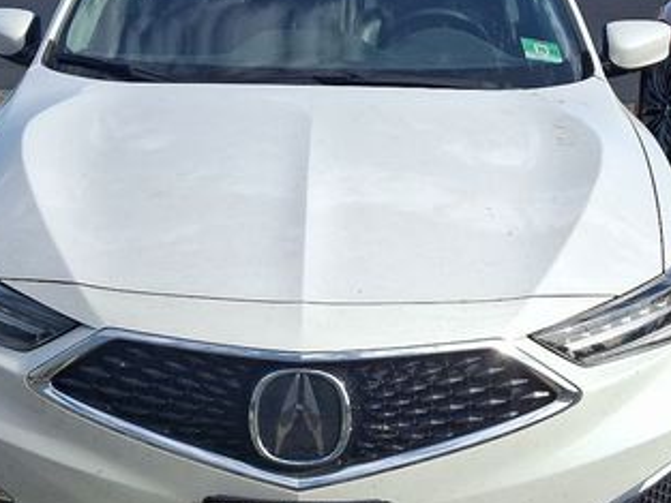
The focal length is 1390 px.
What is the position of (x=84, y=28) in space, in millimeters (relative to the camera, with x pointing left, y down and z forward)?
(790, -702, 4359)

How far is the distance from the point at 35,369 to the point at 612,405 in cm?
120

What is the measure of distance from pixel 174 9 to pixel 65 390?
1.82m

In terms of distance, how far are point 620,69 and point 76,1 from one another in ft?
5.95

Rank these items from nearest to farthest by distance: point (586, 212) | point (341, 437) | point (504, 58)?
point (341, 437) → point (586, 212) → point (504, 58)

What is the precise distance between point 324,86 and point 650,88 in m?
3.76

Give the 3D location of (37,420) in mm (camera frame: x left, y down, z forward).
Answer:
(614, 349, 2833)

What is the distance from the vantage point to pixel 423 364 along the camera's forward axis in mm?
2803

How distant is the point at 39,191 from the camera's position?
3297mm

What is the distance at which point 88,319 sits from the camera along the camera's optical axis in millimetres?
2849

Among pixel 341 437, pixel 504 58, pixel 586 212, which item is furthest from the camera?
pixel 504 58

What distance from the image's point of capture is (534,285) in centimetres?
297

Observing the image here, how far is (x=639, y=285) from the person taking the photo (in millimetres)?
3074

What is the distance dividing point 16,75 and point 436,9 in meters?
6.57

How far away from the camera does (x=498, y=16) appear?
437 centimetres

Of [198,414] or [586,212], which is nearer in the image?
[198,414]

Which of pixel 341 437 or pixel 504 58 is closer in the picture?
pixel 341 437

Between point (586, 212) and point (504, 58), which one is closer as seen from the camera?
point (586, 212)

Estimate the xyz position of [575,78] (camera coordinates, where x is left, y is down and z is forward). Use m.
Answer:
(-0.71, -0.52, 4.17)

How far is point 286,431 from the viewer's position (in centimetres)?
275

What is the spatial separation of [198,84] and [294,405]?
4.92 feet

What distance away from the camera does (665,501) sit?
3034mm

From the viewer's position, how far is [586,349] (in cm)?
291
